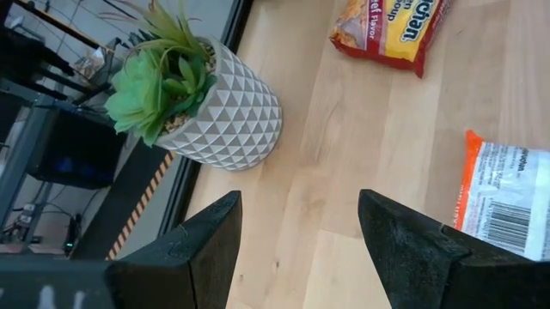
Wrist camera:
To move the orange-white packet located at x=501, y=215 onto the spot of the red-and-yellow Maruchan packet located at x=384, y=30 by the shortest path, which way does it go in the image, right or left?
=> Left.
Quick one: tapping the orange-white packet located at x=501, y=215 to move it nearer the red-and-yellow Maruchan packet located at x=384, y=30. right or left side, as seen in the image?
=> Right.
